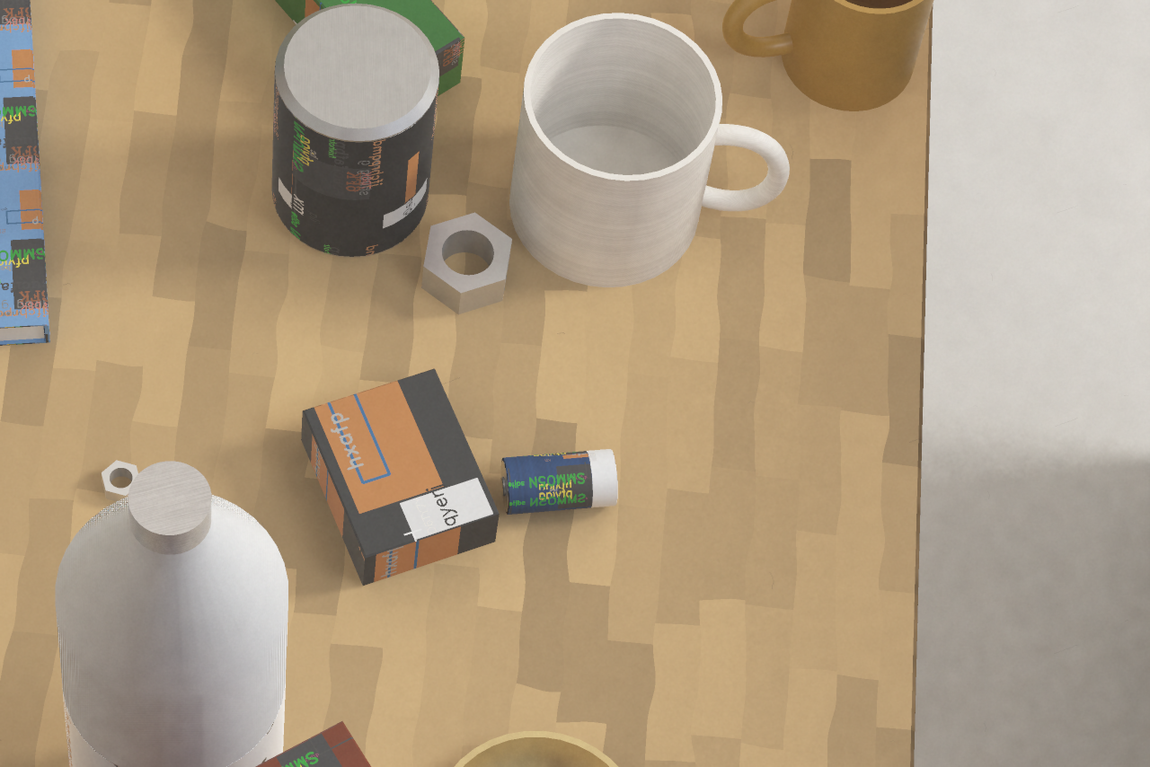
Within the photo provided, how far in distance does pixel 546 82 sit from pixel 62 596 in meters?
0.442

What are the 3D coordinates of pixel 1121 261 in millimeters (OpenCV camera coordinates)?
(375, -84, 2590)

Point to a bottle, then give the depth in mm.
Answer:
(172, 630), 1389 mm

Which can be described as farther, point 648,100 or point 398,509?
point 648,100

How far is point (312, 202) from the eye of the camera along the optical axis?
1.734m

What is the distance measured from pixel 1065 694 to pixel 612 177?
0.845m

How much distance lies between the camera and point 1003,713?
2418 mm

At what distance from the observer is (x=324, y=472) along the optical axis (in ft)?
5.559

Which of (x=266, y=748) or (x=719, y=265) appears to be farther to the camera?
(x=719, y=265)

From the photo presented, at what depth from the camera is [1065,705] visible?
2425mm

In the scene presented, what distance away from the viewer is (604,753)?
164.1 centimetres

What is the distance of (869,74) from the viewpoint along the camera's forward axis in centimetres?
180.8

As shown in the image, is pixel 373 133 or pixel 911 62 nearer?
pixel 373 133

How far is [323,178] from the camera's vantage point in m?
1.712

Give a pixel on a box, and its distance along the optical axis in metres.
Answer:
(399, 476), 1.687 metres

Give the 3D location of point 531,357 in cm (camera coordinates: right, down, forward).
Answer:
(-2.0, -1.2, 175.6)

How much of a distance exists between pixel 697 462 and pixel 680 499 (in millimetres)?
21

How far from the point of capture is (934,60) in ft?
8.717

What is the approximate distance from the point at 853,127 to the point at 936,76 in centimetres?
83.2
